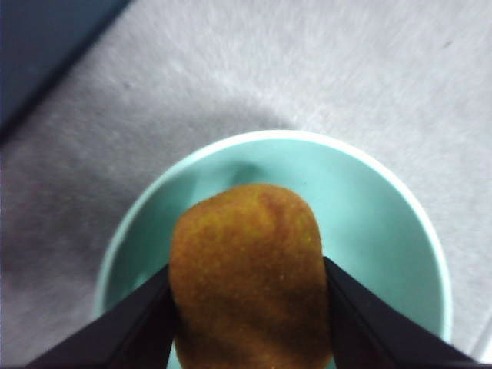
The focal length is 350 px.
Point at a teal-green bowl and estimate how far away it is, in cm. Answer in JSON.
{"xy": [378, 234], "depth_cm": 14.8}
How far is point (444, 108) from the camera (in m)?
0.20
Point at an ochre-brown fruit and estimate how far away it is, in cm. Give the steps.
Location: (247, 268)
Edges: (171, 283), (324, 274)
Size in the image = sqrt((324 - 171)^2 + (283 - 274)^2) = 153 px
Physical size ≈ 4.2 cm
Distance from the camera = focal length * physical size / size in the image = 350 * 4.2 / 153 = 9.6 cm
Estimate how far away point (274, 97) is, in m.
0.18
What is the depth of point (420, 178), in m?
0.19
